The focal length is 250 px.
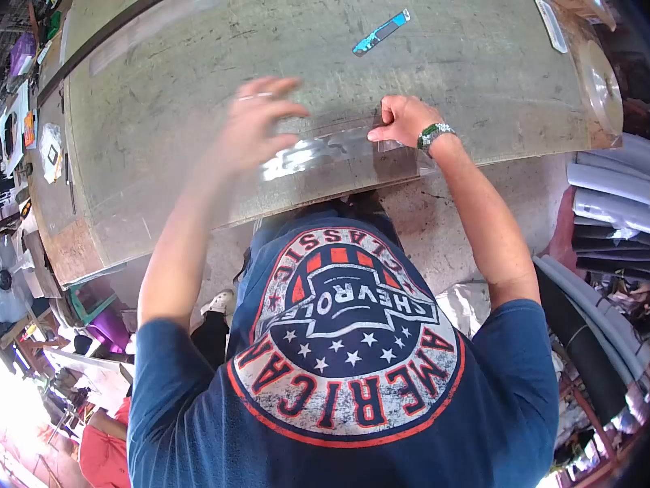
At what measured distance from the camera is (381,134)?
37.9 cm

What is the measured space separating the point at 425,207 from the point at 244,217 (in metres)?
1.11

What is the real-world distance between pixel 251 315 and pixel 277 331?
0.312ft

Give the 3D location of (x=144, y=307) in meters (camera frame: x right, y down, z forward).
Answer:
(-0.231, 0.084, 0.253)

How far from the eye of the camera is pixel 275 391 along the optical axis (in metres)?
0.17

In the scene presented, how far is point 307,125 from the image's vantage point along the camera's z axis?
1.280ft

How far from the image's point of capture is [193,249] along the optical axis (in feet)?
0.94

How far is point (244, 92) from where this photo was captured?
0.944ft

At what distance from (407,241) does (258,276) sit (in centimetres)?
117.7

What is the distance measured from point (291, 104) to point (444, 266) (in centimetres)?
142.7

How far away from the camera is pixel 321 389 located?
16.3cm

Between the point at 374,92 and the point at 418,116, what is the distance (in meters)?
0.12

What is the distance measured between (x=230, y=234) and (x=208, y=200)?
42.78 inches

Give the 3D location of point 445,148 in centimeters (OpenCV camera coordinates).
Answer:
(16.2, -12.5, 28.9)

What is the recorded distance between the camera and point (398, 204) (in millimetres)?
1285

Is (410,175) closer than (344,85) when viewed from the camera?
No

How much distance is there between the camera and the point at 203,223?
285mm

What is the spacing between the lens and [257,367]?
0.19 meters

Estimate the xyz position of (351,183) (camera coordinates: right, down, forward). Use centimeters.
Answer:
(4.8, -10.5, 43.0)
